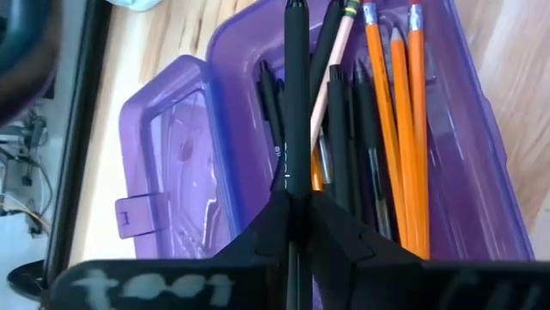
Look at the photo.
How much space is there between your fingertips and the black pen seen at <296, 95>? 0.043m
